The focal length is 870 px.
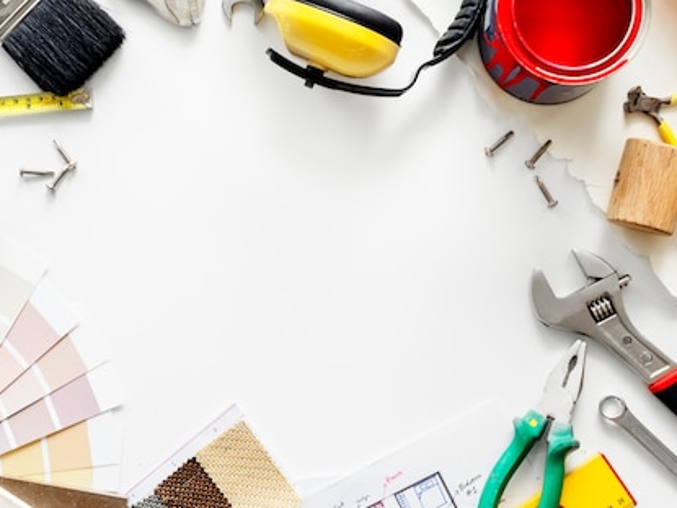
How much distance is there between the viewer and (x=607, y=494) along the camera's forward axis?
91 cm

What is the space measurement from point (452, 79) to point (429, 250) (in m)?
0.18

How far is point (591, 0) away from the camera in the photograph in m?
0.87

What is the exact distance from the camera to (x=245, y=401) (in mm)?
916

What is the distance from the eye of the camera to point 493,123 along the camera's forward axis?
0.92m

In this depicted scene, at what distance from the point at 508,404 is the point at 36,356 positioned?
0.49m

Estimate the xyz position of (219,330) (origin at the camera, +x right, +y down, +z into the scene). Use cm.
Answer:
(-13, 8, 91)

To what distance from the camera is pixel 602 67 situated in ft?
2.73

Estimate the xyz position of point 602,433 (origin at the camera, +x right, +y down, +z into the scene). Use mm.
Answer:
(274, 186, 929)

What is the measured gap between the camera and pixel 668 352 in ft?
3.05

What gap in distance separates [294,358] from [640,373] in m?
0.36

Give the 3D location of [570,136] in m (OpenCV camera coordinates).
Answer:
(0.24, -0.12, 0.92)

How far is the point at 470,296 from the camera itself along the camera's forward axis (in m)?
0.92

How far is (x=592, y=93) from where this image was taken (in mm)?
922

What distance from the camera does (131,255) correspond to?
35.8 inches

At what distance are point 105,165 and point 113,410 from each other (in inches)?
10.2

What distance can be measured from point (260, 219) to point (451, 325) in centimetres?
23

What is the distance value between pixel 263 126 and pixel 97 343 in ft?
0.95
